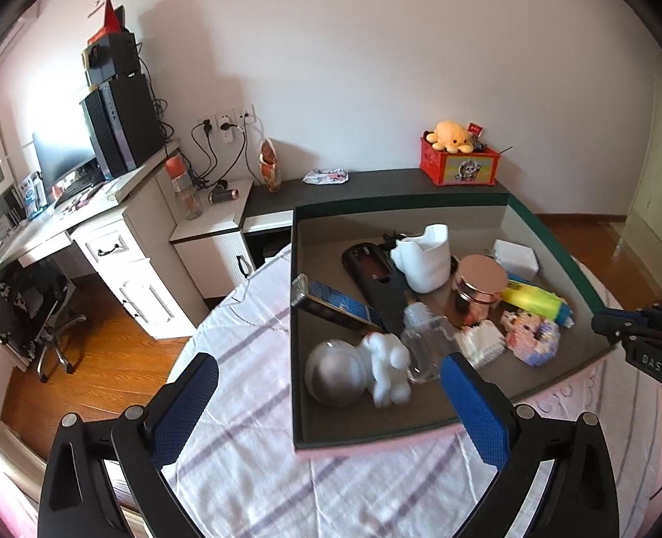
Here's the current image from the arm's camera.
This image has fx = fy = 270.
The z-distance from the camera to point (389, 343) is 6.4 inches.
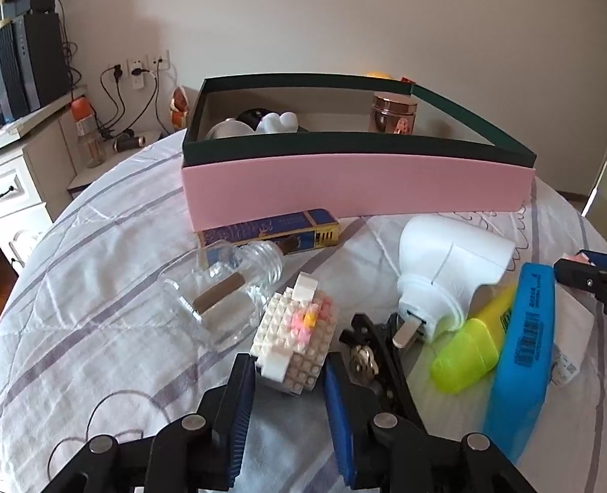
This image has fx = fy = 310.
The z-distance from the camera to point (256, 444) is 3.7 inches.
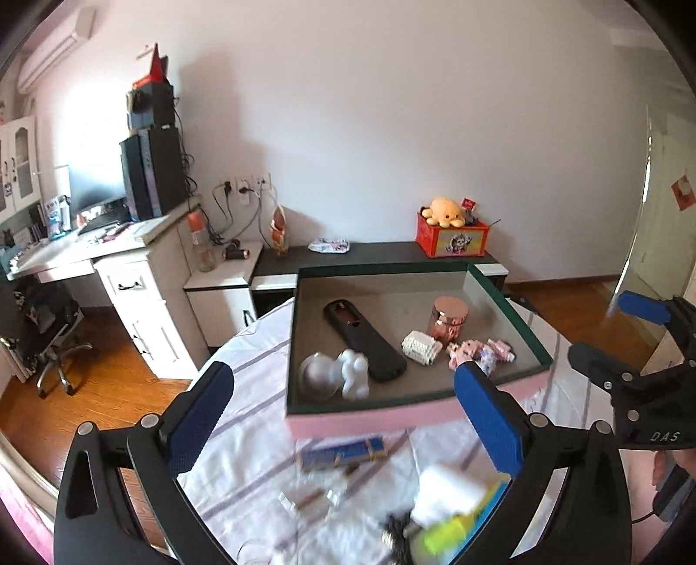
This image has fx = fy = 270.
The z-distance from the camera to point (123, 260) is 28.1 inches.
